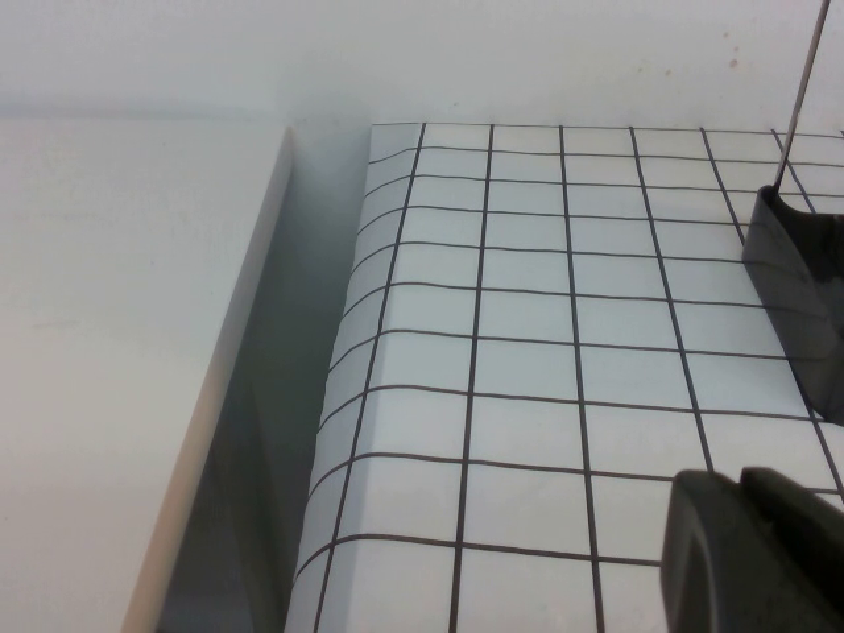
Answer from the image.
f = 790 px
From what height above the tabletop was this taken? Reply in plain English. The lens's height over the tabletop is 24.6 centimeters.
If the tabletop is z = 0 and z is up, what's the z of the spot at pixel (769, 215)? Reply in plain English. Measured up from the tabletop, the spot at pixel (769, 215) is at 3.4 centimeters.
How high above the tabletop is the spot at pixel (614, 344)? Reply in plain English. Relative to the tabletop, the height of the spot at pixel (614, 344) is 0.0 centimeters.
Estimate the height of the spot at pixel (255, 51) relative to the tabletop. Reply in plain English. Measured up from the tabletop, the spot at pixel (255, 51) is at 4.9 centimeters.
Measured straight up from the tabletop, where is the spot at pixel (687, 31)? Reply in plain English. Measured up from the tabletop, the spot at pixel (687, 31) is at 6.5 centimeters.
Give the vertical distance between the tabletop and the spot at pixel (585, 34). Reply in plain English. Relative to the tabletop, the height of the spot at pixel (585, 34) is 6.2 centimeters.
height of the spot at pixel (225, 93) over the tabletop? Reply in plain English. Measured up from the tabletop, the spot at pixel (225, 93) is at 1.8 centimeters.
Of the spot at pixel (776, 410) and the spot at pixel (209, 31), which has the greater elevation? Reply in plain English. The one that's higher is the spot at pixel (209, 31).
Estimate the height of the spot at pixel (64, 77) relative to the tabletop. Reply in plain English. Measured up from the tabletop, the spot at pixel (64, 77) is at 2.8 centimeters.
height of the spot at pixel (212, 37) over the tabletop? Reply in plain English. The spot at pixel (212, 37) is 5.7 centimeters above the tabletop.
